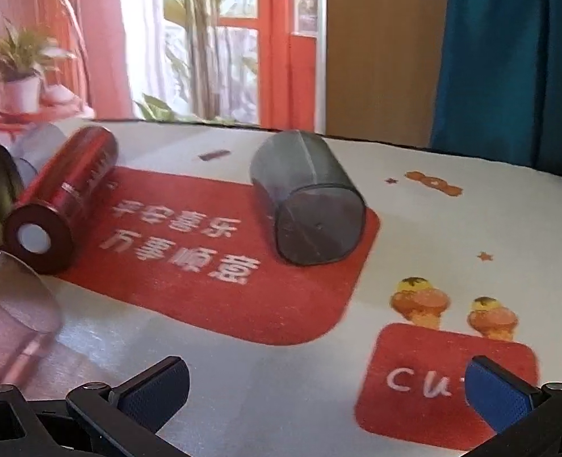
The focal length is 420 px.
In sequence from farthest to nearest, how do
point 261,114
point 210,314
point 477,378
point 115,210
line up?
1. point 261,114
2. point 115,210
3. point 210,314
4. point 477,378

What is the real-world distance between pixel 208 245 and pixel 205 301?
0.07 meters

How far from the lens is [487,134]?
44.6cm

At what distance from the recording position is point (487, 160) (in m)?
0.45

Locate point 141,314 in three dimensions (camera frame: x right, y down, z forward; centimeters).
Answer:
(-9.1, 5.4, 26.0)

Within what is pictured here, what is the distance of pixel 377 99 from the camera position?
60.2cm

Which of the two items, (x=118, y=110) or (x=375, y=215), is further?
(x=118, y=110)

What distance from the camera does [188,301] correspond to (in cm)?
26.9

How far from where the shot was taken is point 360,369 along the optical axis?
0.21 metres

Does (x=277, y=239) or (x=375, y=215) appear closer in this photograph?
(x=277, y=239)

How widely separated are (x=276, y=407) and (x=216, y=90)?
0.69 meters

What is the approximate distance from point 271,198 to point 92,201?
0.17 metres

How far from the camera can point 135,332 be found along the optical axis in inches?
9.69

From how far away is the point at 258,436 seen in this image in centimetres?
18.1

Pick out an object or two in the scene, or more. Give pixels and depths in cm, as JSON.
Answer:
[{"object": "smoky grey cup", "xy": [312, 203], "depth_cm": 26.6}, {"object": "red metallic tumbler", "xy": [62, 203], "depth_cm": 29.5}]

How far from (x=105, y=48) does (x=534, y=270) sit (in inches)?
33.77

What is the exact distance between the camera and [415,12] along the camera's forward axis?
469 mm

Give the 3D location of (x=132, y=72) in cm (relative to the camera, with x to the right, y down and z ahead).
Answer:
(-31.2, -32.1, 79.4)
